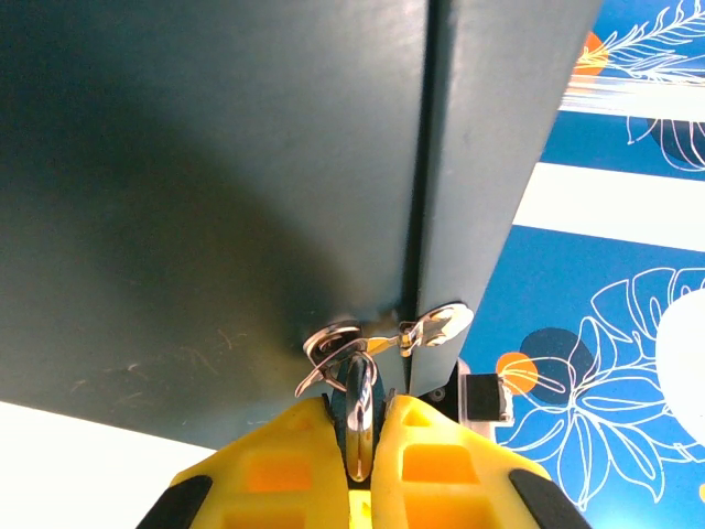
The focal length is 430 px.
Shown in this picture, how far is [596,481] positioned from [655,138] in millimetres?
532

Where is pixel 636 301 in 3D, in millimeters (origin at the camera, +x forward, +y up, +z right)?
(636, -58, 419)

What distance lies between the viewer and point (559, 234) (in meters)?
0.675

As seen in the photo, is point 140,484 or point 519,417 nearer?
point 140,484

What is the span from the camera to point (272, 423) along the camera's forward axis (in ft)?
0.261

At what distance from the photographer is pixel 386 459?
6.7 cm

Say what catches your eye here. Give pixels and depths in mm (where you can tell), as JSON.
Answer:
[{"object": "shiny metal hasp", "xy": [438, 326]}, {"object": "dark-blue rectangular tin", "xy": [208, 164]}, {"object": "tiny teal-bodied padlock", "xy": [361, 402], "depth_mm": 72}]

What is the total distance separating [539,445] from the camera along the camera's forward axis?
61.3cm

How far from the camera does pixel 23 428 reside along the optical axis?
0.137m

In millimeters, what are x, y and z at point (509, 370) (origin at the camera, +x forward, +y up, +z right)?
(641, -162, 232)

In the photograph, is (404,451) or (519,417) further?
(519,417)

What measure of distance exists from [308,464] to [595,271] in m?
0.695

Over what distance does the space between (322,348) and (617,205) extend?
724 millimetres

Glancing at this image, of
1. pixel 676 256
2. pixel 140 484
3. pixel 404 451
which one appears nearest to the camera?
pixel 404 451

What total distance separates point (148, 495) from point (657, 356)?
67.1 centimetres

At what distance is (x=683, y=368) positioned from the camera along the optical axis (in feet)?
1.990

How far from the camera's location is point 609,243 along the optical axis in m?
0.661

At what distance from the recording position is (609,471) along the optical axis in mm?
592
